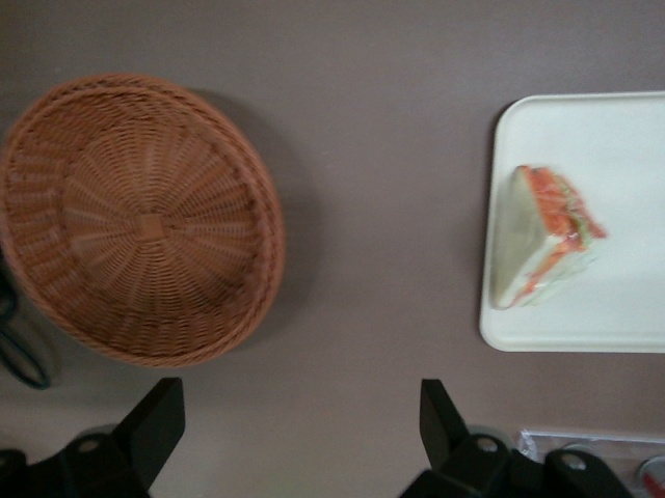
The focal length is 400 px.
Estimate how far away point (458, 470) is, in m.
0.09
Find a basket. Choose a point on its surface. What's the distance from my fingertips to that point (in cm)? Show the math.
Where the fingertips would meet: pixel (305, 383), depth ≈ 16.3 cm
Basket: pixel (141, 223), depth ≈ 43.5 cm
Ahead = object depth − fingertip depth = 43.5 − 16.3 = 27.2 cm
Right of the fingertips ≈ -19.8 cm
Down from the fingertips ≈ -8.6 cm
Total distance = √(ahead² + right² + down²) = √(27.2² + (-19.8)² + (-8.6)²) = 34.7 cm
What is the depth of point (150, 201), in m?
0.43
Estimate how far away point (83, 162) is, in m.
0.42
